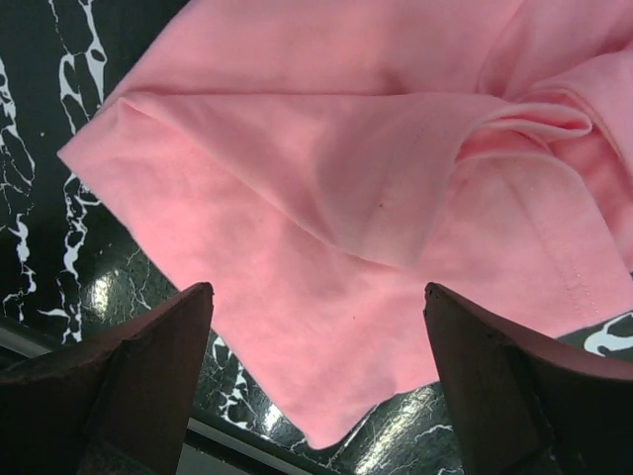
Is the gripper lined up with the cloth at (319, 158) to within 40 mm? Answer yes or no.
Yes
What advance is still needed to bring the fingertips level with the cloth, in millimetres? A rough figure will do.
55
